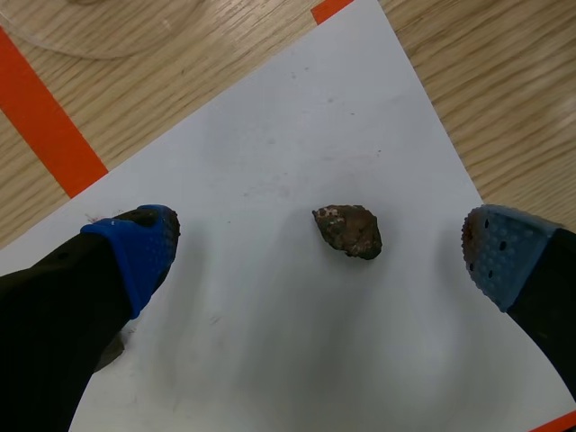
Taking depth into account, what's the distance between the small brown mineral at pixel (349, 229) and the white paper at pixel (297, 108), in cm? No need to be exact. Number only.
5
